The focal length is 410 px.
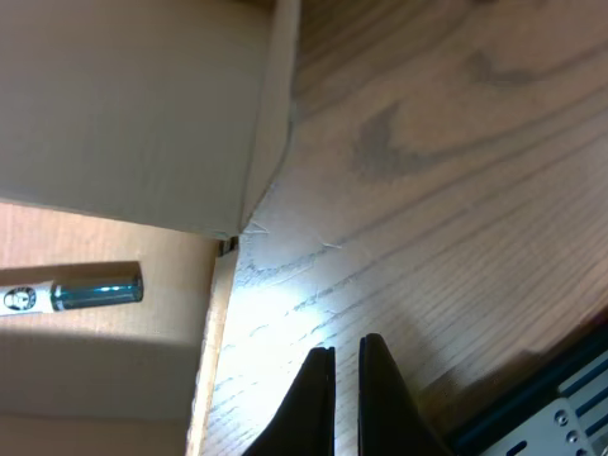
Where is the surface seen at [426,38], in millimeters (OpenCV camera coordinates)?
(66, -102, 215)

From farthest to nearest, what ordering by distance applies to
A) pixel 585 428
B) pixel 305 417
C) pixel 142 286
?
1. pixel 585 428
2. pixel 142 286
3. pixel 305 417

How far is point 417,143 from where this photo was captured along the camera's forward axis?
0.741 feet

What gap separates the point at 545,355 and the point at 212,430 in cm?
22.1

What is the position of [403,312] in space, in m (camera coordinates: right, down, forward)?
(0.061, 0.051, 0.245)

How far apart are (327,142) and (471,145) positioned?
8.5cm

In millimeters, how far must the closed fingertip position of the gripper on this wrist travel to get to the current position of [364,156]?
151

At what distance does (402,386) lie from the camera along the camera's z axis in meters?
0.07

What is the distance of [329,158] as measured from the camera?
0.726 feet

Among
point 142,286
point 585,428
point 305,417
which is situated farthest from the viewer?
point 585,428

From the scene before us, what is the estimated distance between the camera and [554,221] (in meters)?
0.25

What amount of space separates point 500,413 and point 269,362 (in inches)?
6.10

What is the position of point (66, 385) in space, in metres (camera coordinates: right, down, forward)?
(-0.126, 0.084, 0.227)

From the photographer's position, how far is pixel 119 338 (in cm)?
22.5

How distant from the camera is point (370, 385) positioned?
7.5 centimetres

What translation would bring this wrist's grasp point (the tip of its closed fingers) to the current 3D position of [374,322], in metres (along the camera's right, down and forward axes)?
(0.036, 0.022, 0.149)

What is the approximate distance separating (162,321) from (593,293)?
274 millimetres

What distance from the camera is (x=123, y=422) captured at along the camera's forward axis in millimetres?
235

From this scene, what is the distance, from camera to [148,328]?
226 mm

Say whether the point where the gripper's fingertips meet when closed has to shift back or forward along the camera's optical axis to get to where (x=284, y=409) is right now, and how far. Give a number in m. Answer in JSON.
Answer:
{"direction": "back", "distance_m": 0.029}

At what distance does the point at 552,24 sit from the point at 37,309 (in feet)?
1.02

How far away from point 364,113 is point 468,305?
0.443 ft

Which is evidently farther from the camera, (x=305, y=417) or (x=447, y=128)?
(x=447, y=128)

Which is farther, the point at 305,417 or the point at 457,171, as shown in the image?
the point at 457,171

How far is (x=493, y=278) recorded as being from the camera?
0.818ft

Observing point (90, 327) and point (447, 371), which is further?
point (447, 371)

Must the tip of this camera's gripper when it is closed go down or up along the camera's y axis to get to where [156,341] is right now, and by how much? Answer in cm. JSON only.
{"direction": "down", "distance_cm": 2.7}
